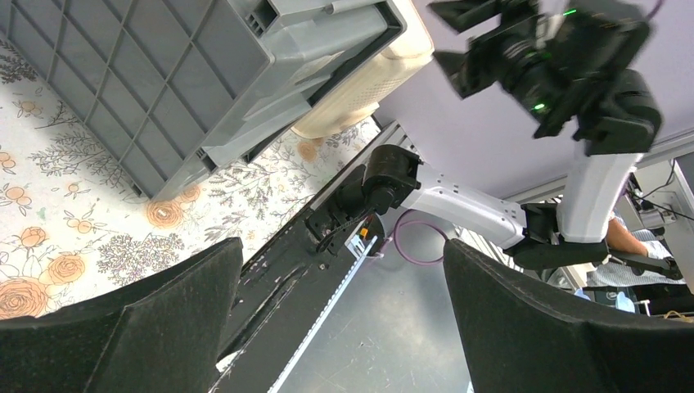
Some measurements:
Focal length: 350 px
Question: What's the depth of point (x=245, y=315) in this frame?
Answer: 426 millimeters

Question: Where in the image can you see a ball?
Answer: I don't see the ball anywhere in the frame.

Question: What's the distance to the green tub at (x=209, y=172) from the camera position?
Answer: I can't tell, because I don't see any green tub.

Question: If I'm looking through this camera, how far away is the tub at (x=368, y=78)?
Answer: 490 millimeters

Question: How far off is point (x=612, y=51) from whoever took this picture?
Answer: 313 millimeters

